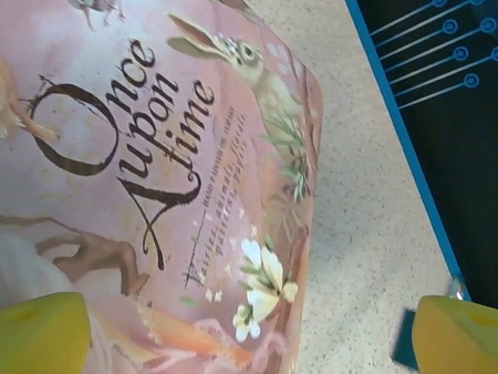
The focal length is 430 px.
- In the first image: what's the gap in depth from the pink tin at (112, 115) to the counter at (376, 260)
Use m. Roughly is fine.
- Looks like 0.28 meters.
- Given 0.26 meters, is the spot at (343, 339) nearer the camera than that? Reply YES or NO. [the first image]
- NO
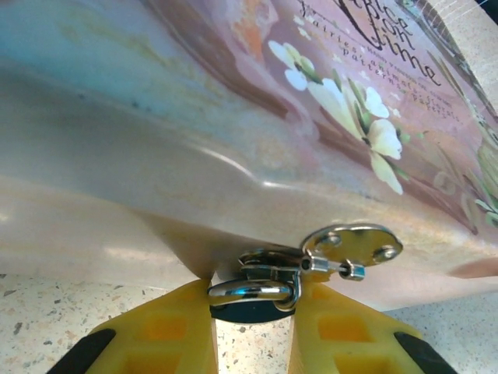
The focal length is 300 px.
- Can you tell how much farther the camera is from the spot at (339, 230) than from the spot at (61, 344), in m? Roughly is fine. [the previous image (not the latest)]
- Close to 0.29 meters.
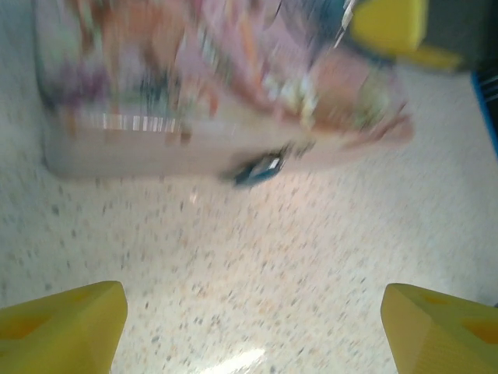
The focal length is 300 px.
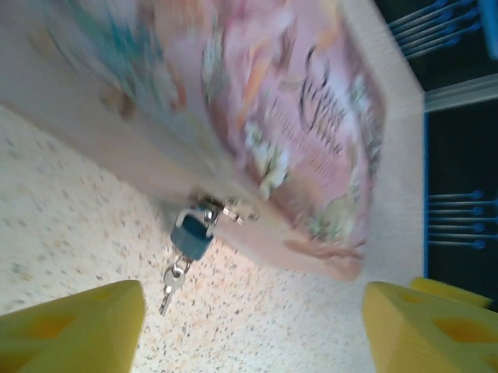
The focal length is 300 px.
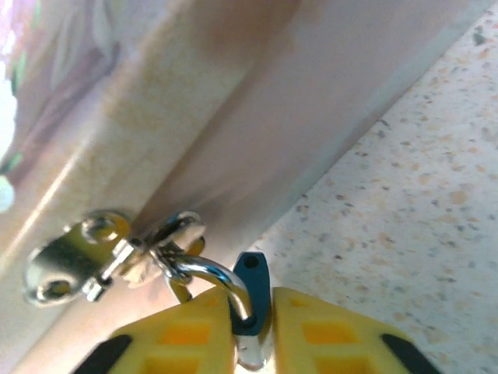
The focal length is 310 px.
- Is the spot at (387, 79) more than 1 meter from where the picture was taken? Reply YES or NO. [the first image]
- NO
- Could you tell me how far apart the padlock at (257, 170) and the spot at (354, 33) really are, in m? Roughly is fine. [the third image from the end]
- Estimated: 0.10 meters.
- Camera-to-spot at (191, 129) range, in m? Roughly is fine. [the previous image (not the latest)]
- The spot at (191, 129) sits about 0.12 meters away.
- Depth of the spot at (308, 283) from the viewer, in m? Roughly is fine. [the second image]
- I'd say 0.08 meters.
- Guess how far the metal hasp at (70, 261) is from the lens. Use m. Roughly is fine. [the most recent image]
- Approximately 0.06 meters.
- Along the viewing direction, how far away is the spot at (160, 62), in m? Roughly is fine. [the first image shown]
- It's about 0.15 meters away.
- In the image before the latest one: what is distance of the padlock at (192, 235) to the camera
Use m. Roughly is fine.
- Depth: 0.17 meters.
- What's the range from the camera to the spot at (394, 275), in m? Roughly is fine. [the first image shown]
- Depth: 0.43 meters.
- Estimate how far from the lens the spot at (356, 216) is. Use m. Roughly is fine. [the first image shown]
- It's 0.41 meters away.
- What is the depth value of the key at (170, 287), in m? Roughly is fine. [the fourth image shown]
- Roughly 0.20 meters.
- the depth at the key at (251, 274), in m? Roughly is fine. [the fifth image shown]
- The camera is 0.09 meters from the key at (251, 274).
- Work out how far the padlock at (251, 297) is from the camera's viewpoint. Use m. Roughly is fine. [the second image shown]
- About 0.07 meters from the camera.
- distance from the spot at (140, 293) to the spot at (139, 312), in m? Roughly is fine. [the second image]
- Roughly 0.08 meters in a straight line.
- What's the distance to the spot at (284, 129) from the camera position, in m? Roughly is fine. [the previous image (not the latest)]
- 0.16 meters from the camera.
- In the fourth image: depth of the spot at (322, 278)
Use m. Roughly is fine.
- The spot at (322, 278) sits about 0.34 meters away.
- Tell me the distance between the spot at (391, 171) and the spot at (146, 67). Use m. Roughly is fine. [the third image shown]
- 0.32 meters or so.
